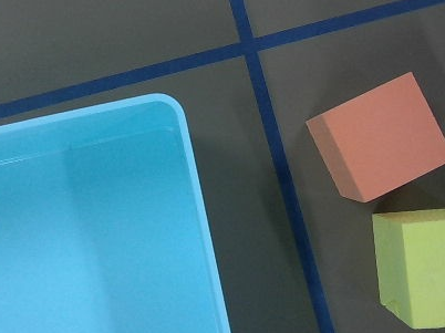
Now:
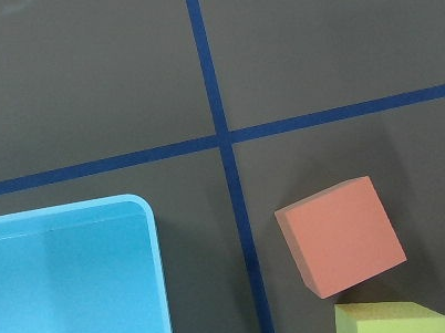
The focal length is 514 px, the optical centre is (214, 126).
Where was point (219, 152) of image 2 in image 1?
[244, 60]
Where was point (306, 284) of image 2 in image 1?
[342, 194]
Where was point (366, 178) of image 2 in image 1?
[410, 75]
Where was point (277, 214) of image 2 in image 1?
[309, 123]
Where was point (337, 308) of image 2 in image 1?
[375, 217]
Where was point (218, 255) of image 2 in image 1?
[248, 168]
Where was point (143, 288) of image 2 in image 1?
[171, 205]
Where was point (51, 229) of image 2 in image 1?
[71, 148]
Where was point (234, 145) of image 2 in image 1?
[260, 52]
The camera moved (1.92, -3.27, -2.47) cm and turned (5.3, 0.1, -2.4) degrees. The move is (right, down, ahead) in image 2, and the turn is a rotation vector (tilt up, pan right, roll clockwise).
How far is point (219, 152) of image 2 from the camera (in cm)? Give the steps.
Same point in image 1: (244, 60)
Lens distortion: small
Corrected for the turn = (244, 60) rotated by (-5.3, -0.1, 2.4) degrees = (245, 109)
Shift in y = 109 − 152 = -43 px
Pixels from centre = 109 − 126 = -17 px
Depth = (focal length × move down − pixels from centre × move ahead) / shift = (514 × (-3.27) − (-17) × (-2.47)) / (-43) = (-1680.78 − 41.99) / (-43) = -1722.77 / (-43) = 40.1 cm
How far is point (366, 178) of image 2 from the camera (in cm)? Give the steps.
Same point in image 1: (410, 75)
Lens distortion: small
Corrected for the turn = (410, 75) rotated by (-5.3, -0.1, 2.4) degrees = (409, 131)
Shift in y = 131 − 178 = -47 px
Pixels from centre = 131 − 126 = 5 px
Depth = (focal length × move down − pixels from centre × move ahead) / shift = (514 × (-3.27) − 5 × (-2.47)) / (-47) = (-1680.78 − (-12.35)) / (-47) = -1668.43 / (-47) = 35.5 cm
